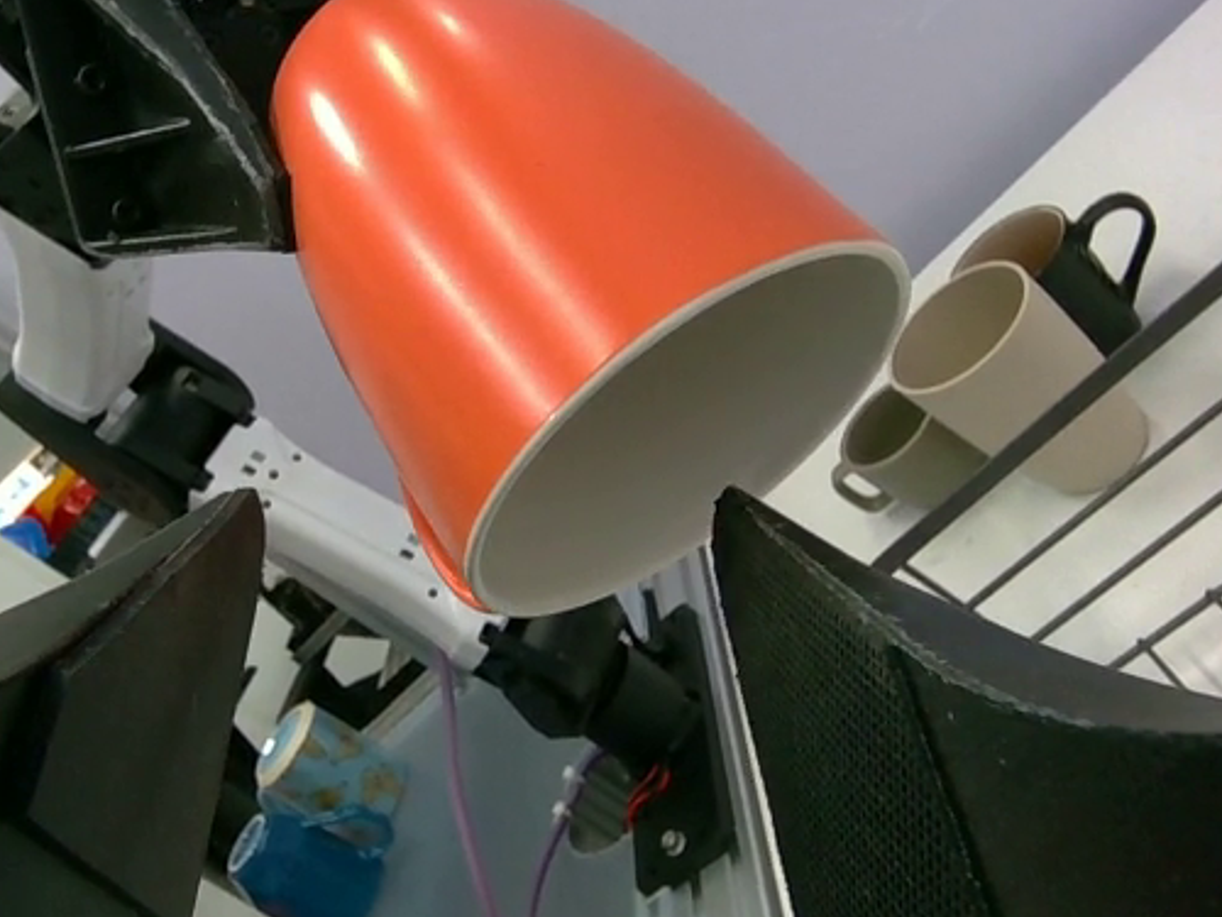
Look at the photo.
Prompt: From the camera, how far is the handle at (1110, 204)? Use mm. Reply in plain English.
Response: 471 mm.

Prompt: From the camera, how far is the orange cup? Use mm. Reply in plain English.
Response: 114 mm.

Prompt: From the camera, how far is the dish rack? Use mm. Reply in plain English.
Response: 413 mm.

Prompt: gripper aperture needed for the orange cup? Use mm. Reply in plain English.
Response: Just about 71 mm.

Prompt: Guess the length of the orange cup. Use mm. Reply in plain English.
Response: 111 mm or so.

